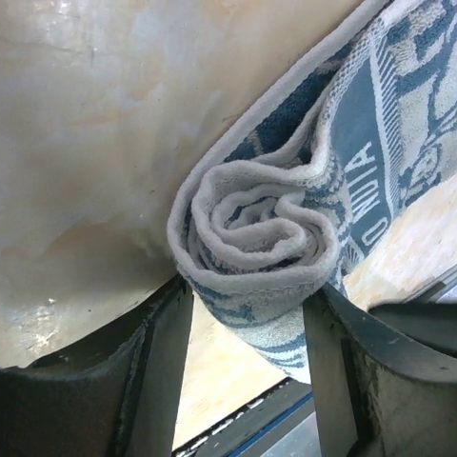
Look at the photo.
Q: Does the hand's line of travel pass the cloth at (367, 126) at a distance of 3.8 centimeters or less? Reply YES or NO.
A: NO.
